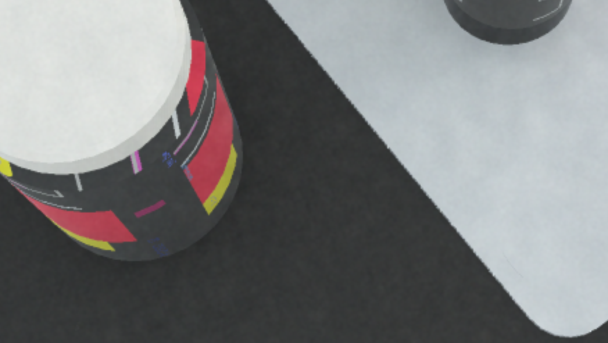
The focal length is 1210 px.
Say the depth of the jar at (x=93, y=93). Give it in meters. 0.328 m.
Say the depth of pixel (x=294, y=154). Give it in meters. 0.444 m.
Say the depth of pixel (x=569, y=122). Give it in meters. 0.438 m.
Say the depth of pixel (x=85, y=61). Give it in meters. 0.331 m.
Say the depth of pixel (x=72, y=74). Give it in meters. 0.330 m.
